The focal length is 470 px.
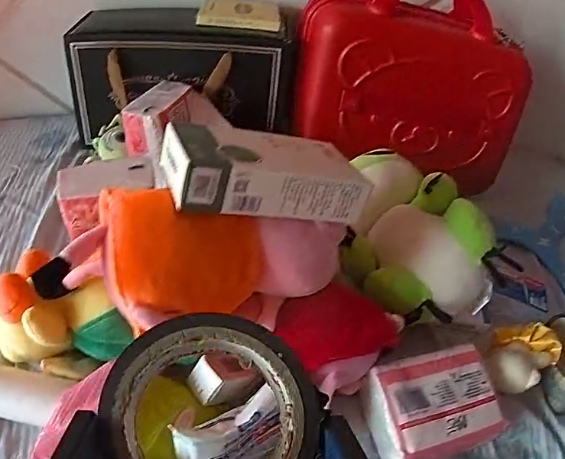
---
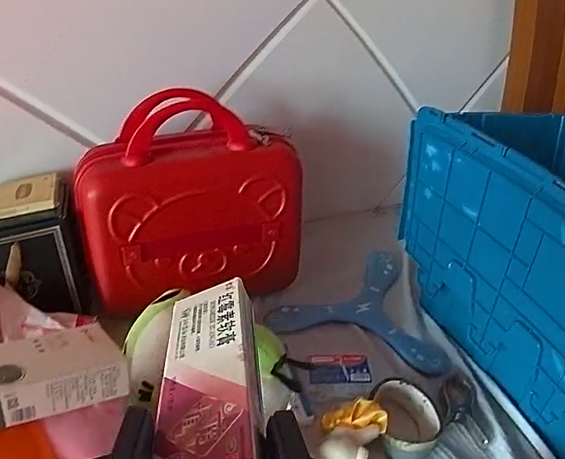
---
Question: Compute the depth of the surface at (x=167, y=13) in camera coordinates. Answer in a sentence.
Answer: From where the picture was taken, the surface at (x=167, y=13) is about 62.1 cm away.

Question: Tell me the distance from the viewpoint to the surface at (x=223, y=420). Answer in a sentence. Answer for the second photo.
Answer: Seen from the camera, the surface at (x=223, y=420) lies at a depth of 11.1 cm.

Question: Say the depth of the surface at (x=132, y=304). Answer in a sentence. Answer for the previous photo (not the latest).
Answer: The camera is separated from the surface at (x=132, y=304) by 27.6 cm.

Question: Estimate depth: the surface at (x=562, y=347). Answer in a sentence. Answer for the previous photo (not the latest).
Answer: The estimated depth of the surface at (x=562, y=347) from the camera is 46.7 cm.

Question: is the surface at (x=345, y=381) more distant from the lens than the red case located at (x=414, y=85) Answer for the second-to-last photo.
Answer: No.

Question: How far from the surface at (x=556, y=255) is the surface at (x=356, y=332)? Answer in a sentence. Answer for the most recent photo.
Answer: The direct distance between the surface at (x=356, y=332) and the surface at (x=556, y=255) works out to 31.8 cm.

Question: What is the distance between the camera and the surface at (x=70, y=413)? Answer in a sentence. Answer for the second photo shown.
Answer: The distance between the lens and the surface at (x=70, y=413) is 32.9 cm.

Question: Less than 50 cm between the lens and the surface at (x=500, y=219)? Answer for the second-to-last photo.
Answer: No.

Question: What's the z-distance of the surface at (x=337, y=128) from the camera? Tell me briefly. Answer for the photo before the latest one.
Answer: The surface at (x=337, y=128) sits 57.4 cm from the camera.

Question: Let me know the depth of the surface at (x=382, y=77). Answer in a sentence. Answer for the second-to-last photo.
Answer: The surface at (x=382, y=77) appears at a camera distance of 53.0 cm.

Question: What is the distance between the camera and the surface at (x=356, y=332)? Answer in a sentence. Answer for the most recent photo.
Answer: The surface at (x=356, y=332) appears at a camera distance of 64.8 cm.

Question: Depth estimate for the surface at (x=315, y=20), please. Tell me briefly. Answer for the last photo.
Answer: The surface at (x=315, y=20) is at a depth of 72.8 cm.

